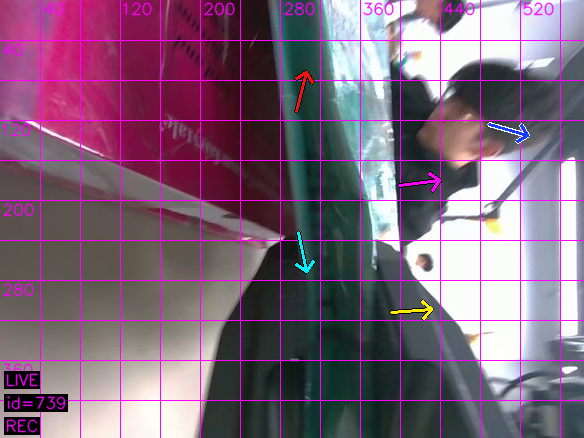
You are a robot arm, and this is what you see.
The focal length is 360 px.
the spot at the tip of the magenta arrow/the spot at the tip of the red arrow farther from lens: spot at the tip of the magenta arrow
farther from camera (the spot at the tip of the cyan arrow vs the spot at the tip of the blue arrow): spot at the tip of the blue arrow
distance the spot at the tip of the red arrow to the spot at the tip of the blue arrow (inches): 37.2
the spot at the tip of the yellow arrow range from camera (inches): 2.6
